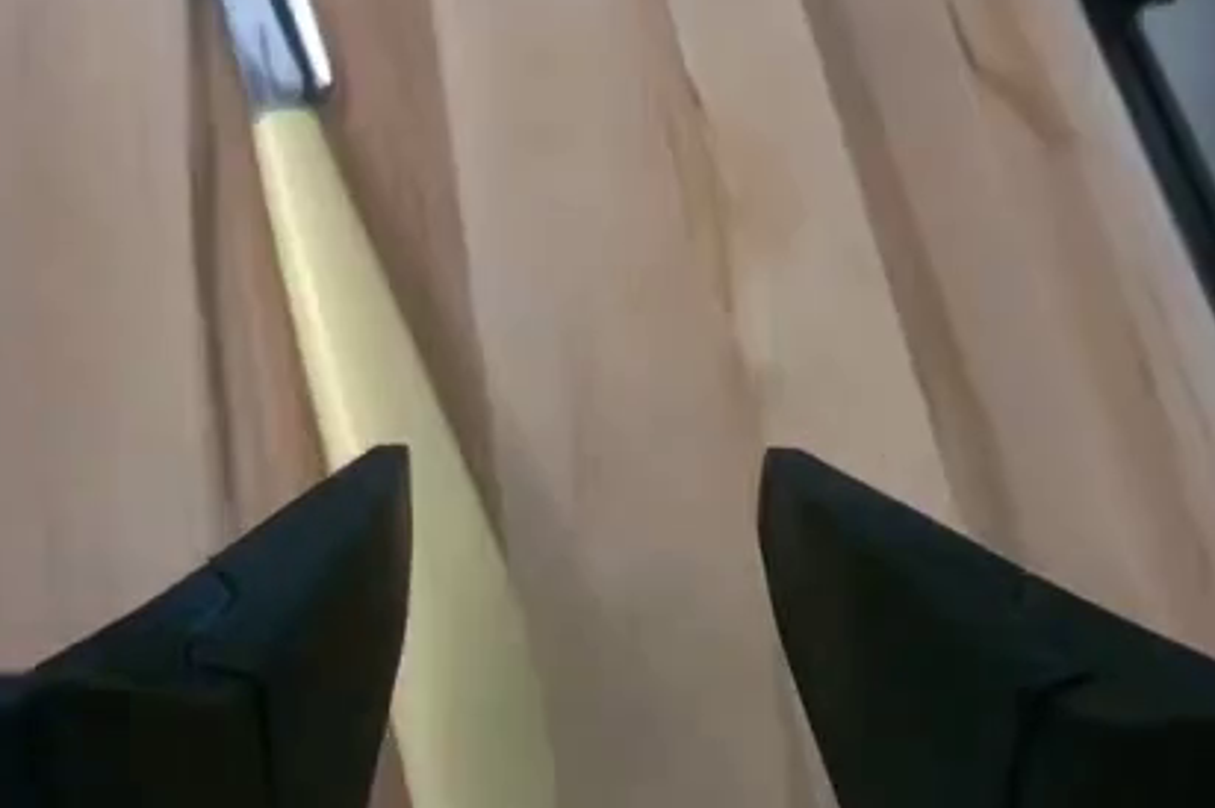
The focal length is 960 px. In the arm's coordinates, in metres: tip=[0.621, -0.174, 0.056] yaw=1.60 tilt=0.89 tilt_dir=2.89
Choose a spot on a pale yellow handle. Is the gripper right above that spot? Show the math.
Pale yellow handle: at (464, 712)
Going straight down, the gripper lands at: (509, 574)
Gap right in the picture ≈ -0.006 m
Gap up in the picture ≈ -0.019 m
Picture right, in the arm's axes = (cos(yaw), sin(yaw)) = (cos(1.60), sin(1.60)) = (-0.029, 1.000)
Picture up, in the arm's axes = (-sin(yaw), cos(yaw)) = (-1.000, -0.029)
Move = gap right × picture right + gap up × picture up = -0.006 × (-0.029, 1.000) + (-0.019) × (-1.000, -0.029) = (0.019, -0.005) m
Target = tip + move = (0.621, -0.174) + (0.019, -0.005) = (0.640, -0.179) m
Length of the move = √(0.019² + (-0.005)²) = 0.01965 m
Lined up (within 0.02 m)? 0.01965 < 0.02, so yes
